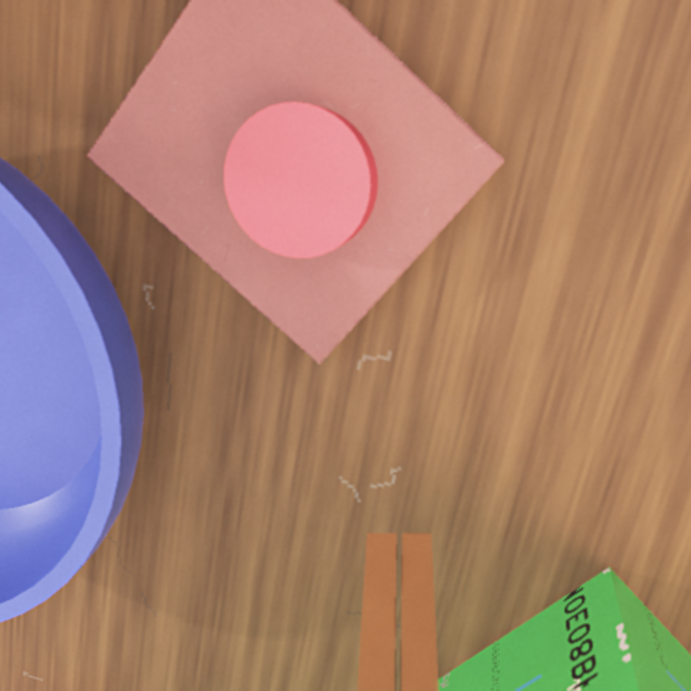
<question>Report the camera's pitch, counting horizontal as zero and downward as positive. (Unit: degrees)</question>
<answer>about 69 deg</answer>
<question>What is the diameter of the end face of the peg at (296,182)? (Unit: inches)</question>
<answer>about 1 in</answer>
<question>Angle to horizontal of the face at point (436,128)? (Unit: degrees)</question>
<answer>about 0 deg</answer>
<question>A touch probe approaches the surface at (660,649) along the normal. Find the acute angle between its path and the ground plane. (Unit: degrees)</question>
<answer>about 0 deg</answer>
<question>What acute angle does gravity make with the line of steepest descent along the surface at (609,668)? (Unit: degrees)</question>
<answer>about 0 deg</answer>
